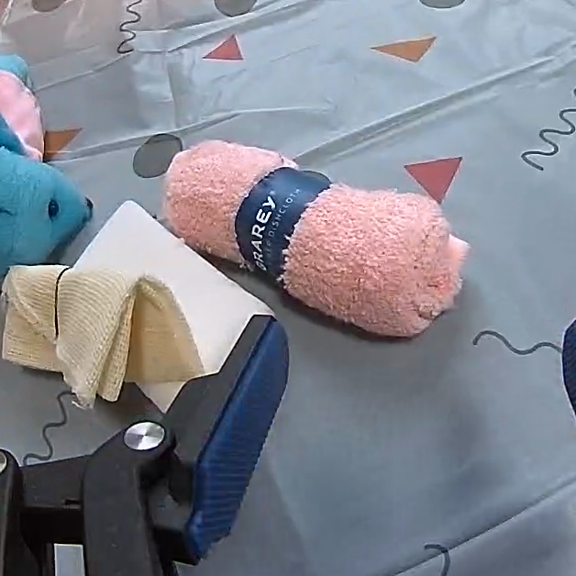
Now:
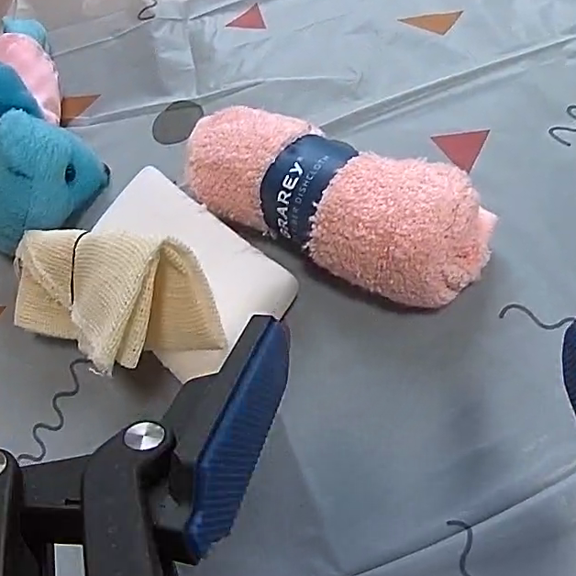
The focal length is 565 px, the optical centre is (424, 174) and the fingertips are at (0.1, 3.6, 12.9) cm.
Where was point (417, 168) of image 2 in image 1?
[387, 199]
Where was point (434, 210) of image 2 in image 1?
[403, 241]
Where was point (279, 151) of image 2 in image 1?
[252, 185]
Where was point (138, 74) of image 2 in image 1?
[118, 107]
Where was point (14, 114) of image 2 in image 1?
out of view
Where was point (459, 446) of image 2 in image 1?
[436, 471]
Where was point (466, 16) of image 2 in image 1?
[439, 43]
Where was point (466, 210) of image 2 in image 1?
[436, 240]
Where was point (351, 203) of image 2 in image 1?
[322, 236]
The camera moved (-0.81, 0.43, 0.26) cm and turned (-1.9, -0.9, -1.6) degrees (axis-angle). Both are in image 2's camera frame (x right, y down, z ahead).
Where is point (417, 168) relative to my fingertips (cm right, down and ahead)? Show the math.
Match in image 1: (387, 199)
Lens distortion: small
Without the rotation = (387, 199) rotated by (1.9, 0.9, 1.6) degrees = (396, 179)
Parallax in x = 396 - 417 = -21 px
Pixels from centre = 396 - 424 = -28 px
Depth = (focal length · move right - pixels from centre · move ahead) / parallax = (565 · (-0.81) - (-28) · 0.26) / (-21) = (-457.65 - (-7.28)) / (-21) = -450.37 / (-21) = 21.4 cm
Right of the camera = (x - centre x) · depth / focal length = (417 - 424) · 21.4 / 565 = -0.3 cm
Down from the camera = (y - centre y) · depth / focal length = (168 - 174) · 21.4 / 565 = -0.2 cm
Offset = (right, down, depth) - fingertips = (-0.3, -0.2, 21.4) - (0.1, 3.6, 12.9) = (-0.4, -3.8, 8.5) cm
Is that point where the fingertips would close? no
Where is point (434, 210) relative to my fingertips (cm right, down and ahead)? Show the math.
Match in image 1: (403, 241)
Lens distortion: small
Without the rotation = (403, 241) rotated by (1.9, 0.9, 1.6) degrees = (410, 222)
Parallax in x = 410 - 434 = -24 px
Pixels from centre = 410 - 424 = -14 px
Depth = (focal length · move right - pixels from centre · move ahead) / parallax = (565 · (-0.81) - (-14) · 0.26) / (-24) = (-457.65 - (-3.64)) / (-24) = -454.01 / (-24) = 18.9 cm
Right of the camera = (x - centre x) · depth / focal length = (434 - 424) · 18.9 / 565 = 0.3 cm
Down from the camera = (y - centre y) · depth / focal length = (210 - 174) · 18.9 / 565 = 1.2 cm
Offset = (right, down, depth) - fingertips = (0.3, 1.2, 18.9) - (0.1, 3.6, 12.9) = (0.2, -2.4, 6.0) cm
Is that point where the fingertips would close? no
